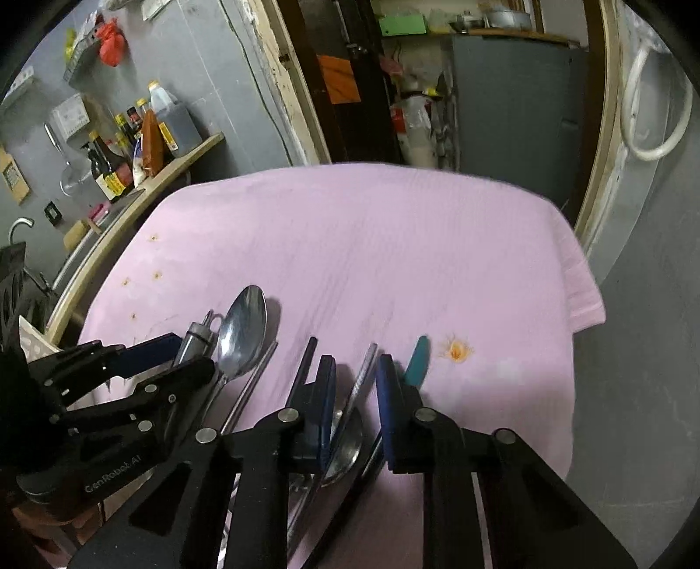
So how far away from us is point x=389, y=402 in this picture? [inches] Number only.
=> 3.3
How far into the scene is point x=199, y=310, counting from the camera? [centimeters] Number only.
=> 16.7
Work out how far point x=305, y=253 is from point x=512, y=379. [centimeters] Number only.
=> 14.0
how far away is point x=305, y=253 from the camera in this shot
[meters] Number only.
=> 0.171
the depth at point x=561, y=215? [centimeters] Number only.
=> 15.0
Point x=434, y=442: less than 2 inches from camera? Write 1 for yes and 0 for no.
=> 0
